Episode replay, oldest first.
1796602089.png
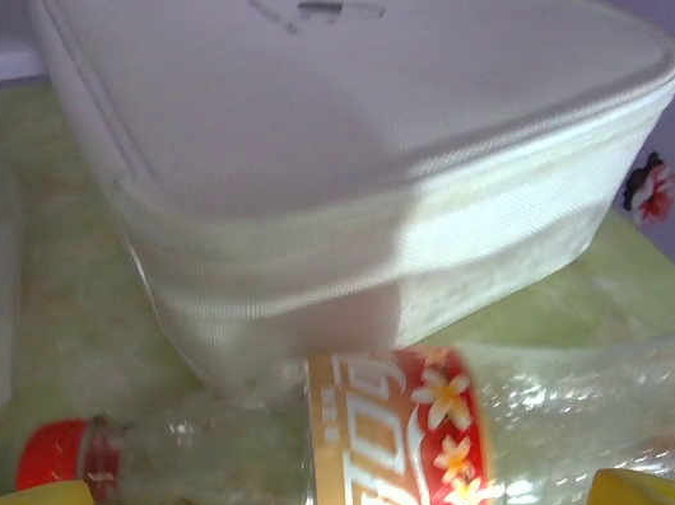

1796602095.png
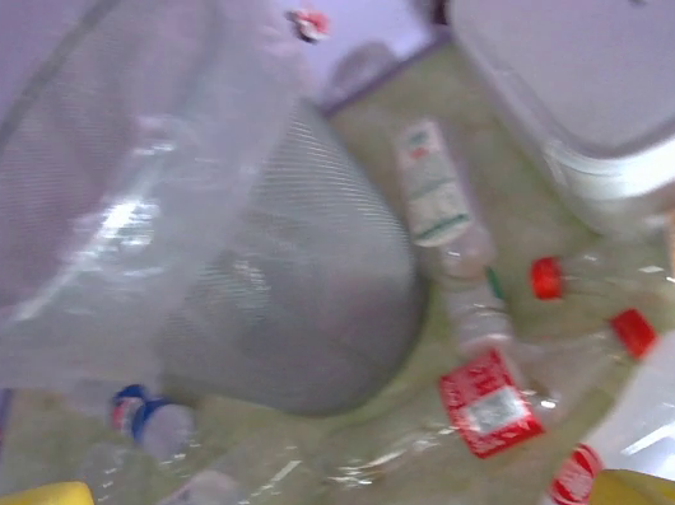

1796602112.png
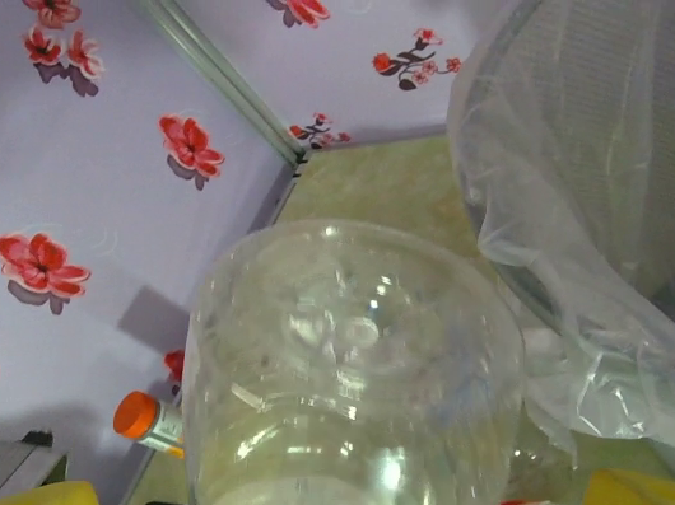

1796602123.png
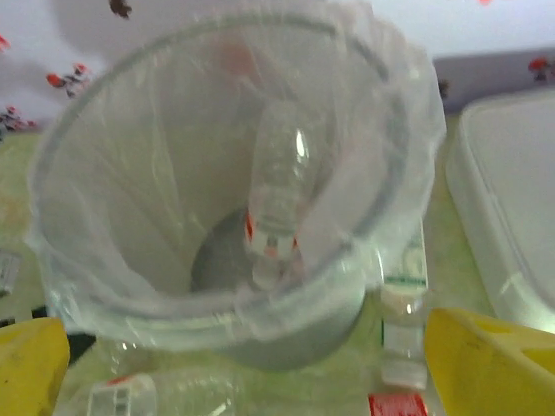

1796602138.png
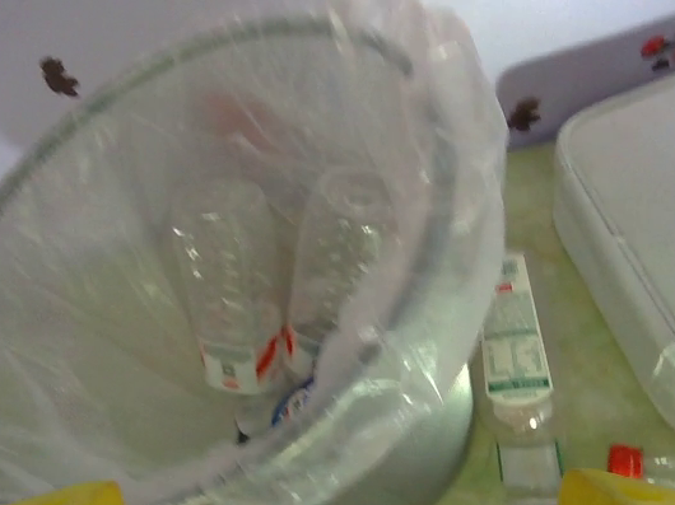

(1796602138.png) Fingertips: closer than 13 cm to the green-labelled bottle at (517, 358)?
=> nope
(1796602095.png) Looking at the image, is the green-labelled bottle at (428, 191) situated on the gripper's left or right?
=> right
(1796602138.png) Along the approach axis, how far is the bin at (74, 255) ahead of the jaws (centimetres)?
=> 22 cm
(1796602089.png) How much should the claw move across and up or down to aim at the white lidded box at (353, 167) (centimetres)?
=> 0 cm right / 5 cm up
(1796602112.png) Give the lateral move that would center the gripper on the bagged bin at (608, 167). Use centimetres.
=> 15 cm right
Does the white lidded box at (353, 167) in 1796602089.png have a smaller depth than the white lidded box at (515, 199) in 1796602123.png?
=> yep
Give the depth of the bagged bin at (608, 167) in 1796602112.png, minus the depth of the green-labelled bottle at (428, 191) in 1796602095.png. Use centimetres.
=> -12 cm
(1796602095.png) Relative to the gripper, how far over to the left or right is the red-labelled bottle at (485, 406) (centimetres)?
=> 9 cm right
